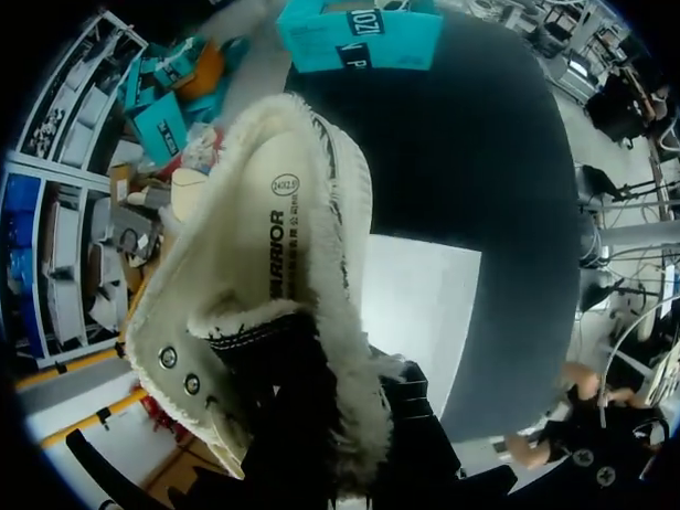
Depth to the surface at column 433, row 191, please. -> Depth: 14.1 inches.
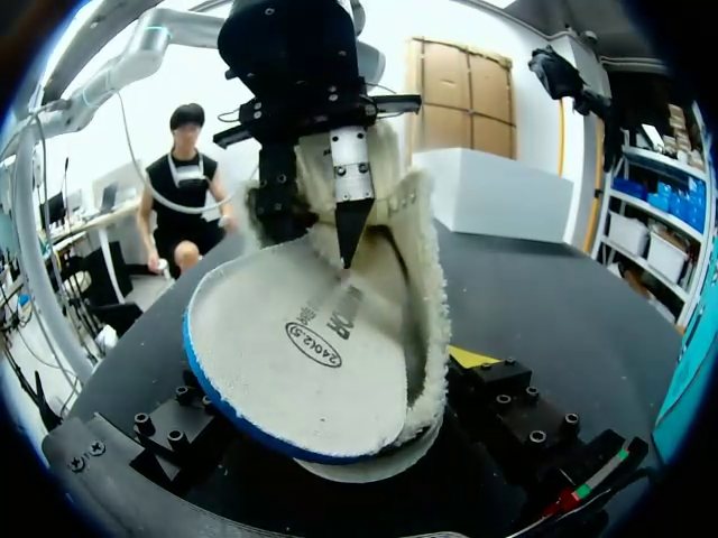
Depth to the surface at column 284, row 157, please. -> Depth: 5.0 inches.
